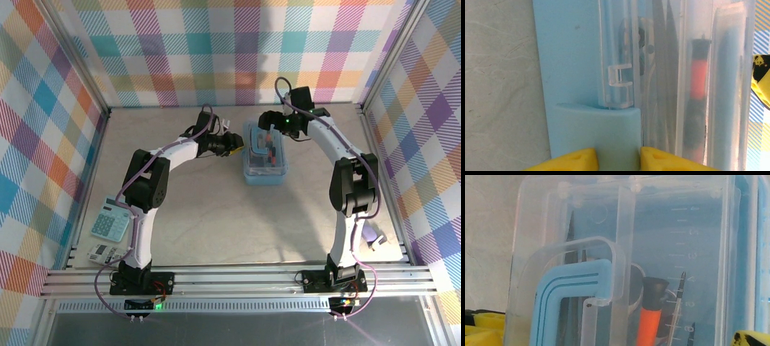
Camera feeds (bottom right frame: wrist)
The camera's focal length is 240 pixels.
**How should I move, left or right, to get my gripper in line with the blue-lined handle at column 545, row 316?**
left

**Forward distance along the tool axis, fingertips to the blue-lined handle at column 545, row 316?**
approx. 41 mm

